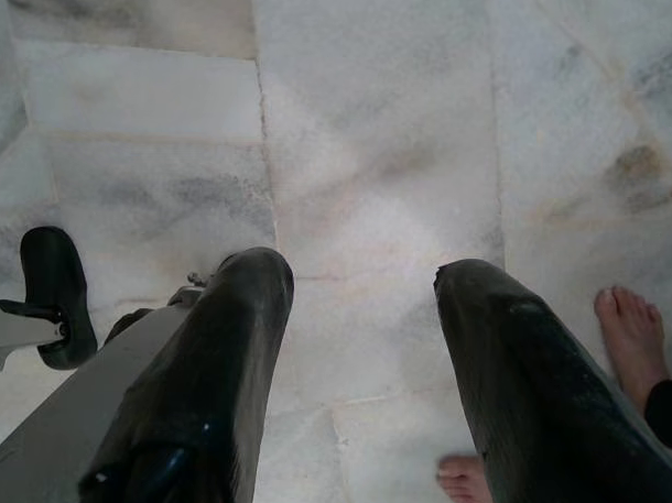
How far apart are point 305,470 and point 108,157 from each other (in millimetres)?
543

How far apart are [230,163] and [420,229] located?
0.942 feet

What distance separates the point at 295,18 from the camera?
0.610 metres

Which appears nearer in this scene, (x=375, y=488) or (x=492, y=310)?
(x=492, y=310)

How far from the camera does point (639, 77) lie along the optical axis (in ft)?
2.129

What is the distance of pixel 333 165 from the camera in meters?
0.634

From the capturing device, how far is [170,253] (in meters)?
0.638

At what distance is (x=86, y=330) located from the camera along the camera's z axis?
63.0 centimetres

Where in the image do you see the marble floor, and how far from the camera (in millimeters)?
(376, 131), 632 millimeters

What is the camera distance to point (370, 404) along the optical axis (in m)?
0.678

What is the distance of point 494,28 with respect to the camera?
0.626m

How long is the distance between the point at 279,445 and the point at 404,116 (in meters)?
0.523

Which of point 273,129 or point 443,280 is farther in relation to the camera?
point 273,129

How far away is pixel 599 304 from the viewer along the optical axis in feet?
2.228

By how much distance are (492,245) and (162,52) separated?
1.781 feet

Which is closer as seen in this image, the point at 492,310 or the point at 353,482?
the point at 492,310

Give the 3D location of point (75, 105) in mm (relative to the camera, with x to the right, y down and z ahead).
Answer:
(-359, -202, 611)

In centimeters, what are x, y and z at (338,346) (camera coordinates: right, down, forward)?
(0.3, 14.0, 66.5)
